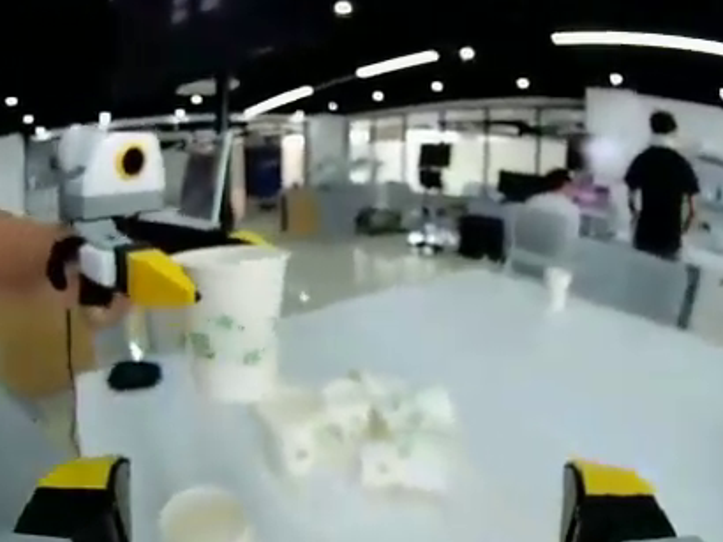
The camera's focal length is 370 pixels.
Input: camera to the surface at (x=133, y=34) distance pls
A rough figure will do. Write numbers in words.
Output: twenty-five inches
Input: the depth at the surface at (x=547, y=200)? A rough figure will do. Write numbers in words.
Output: ninety inches
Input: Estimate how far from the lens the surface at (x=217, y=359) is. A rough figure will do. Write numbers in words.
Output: eight inches
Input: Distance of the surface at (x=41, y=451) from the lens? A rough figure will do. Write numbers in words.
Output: twelve inches
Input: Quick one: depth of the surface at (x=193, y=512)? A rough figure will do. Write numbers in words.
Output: nine inches
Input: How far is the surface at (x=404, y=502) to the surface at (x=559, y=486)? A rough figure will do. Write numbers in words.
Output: seven inches
